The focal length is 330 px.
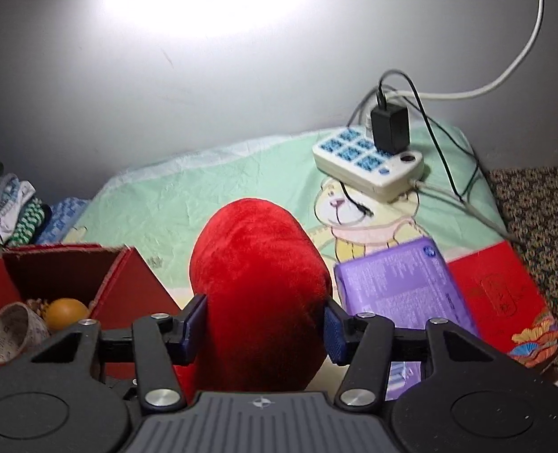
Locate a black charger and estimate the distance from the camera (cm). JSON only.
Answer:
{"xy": [391, 129], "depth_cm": 40.4}

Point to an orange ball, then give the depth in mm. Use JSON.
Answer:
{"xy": [67, 314], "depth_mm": 296}

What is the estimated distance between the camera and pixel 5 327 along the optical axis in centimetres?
28.6

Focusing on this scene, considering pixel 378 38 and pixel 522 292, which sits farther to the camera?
pixel 378 38

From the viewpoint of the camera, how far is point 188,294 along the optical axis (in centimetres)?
39.3

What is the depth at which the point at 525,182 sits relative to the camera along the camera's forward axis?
1.722ft

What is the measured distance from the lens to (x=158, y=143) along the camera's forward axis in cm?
66.4

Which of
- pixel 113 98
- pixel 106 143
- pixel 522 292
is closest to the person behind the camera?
pixel 522 292

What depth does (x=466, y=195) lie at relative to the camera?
1.243ft

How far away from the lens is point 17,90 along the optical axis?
1.971 feet

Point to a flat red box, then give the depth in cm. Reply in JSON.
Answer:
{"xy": [500, 287], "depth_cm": 23.9}

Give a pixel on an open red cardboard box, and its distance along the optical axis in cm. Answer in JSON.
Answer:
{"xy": [129, 283], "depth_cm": 27.6}

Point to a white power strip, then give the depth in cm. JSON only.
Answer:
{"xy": [371, 165], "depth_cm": 42.9}

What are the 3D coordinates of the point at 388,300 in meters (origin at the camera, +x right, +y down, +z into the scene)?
(0.084, 0.057, 0.243)

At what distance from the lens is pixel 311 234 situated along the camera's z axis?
41.6 centimetres

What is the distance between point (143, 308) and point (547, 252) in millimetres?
573

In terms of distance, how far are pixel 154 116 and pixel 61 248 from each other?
0.394 m

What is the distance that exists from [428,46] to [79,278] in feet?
1.977

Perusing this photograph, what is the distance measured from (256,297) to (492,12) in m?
0.578

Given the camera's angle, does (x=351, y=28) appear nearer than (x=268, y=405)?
No

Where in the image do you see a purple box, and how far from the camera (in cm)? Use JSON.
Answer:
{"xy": [402, 287], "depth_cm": 24.6}

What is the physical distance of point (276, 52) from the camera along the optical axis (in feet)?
1.654

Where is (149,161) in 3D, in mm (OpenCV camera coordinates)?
(-292, -145, 703)
